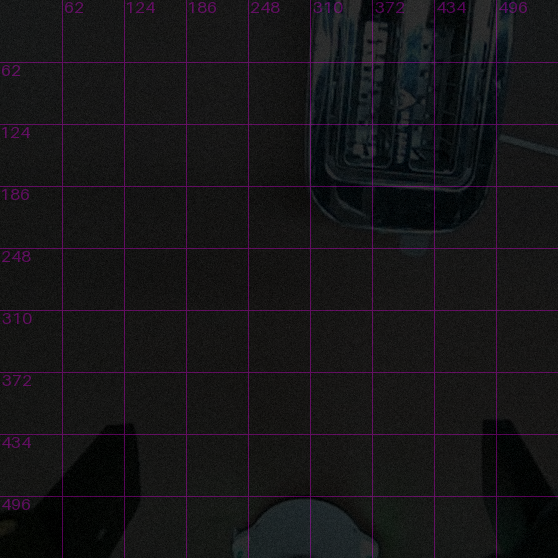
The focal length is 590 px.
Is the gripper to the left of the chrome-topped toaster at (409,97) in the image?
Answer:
Yes
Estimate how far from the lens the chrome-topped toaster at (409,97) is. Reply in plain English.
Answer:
Depth: 0.456 m.
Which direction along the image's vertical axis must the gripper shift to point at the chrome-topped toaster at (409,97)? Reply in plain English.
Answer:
Move up in the image.
